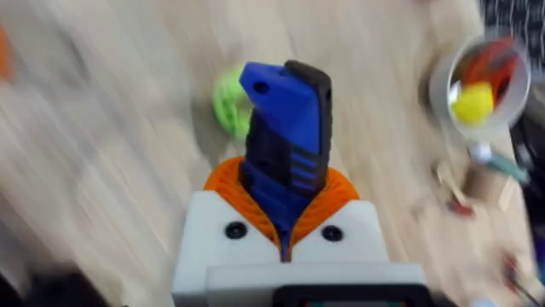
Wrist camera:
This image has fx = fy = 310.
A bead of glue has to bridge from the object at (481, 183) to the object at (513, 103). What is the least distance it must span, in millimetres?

About 43 millimetres

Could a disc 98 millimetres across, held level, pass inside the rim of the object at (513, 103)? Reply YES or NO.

YES

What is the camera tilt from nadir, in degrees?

About 21 deg

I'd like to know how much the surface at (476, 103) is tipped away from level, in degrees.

About 20 deg

